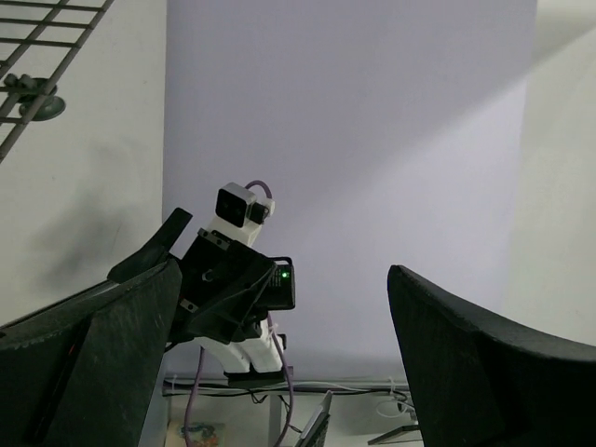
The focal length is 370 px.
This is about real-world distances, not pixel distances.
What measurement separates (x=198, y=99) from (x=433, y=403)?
845mm

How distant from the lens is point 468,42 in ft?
2.904

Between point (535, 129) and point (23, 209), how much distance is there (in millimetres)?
1137

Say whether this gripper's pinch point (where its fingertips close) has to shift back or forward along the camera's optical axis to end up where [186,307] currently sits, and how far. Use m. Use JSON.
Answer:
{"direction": "forward", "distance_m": 0.257}

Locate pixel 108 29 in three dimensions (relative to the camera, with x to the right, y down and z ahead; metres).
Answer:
(-0.263, -0.274, 0.503)

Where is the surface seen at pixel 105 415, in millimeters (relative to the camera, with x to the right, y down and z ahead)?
(-49, 49, 93)

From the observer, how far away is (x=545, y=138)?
98.6 centimetres

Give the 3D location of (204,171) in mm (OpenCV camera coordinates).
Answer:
(-213, -124, 840)

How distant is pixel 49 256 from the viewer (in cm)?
39.2

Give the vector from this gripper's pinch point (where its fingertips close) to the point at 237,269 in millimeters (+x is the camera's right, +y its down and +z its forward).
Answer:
(-61, 31, 258)

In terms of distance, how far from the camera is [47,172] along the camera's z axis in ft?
1.252

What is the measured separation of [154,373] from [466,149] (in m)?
0.954

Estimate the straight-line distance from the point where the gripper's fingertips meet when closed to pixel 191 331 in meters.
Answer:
0.210

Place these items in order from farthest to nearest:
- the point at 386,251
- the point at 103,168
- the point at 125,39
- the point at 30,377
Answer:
1. the point at 386,251
2. the point at 125,39
3. the point at 103,168
4. the point at 30,377

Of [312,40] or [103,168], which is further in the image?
[312,40]

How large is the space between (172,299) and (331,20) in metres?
0.876

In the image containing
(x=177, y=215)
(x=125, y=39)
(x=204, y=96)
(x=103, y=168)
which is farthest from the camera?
(x=204, y=96)

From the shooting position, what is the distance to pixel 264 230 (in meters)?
0.865

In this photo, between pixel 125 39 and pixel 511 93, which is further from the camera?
pixel 511 93

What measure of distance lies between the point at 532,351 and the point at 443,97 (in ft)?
3.123

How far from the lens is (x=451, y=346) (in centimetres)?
8.7

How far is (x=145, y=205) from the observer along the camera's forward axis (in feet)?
2.247

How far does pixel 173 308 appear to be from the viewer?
5.61 inches

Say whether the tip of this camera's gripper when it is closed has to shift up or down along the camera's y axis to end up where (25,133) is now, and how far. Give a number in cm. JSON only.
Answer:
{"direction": "up", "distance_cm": 10.6}

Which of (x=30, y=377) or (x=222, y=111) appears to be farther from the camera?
(x=222, y=111)

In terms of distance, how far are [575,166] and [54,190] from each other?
1.215 meters

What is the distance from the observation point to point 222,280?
0.407m
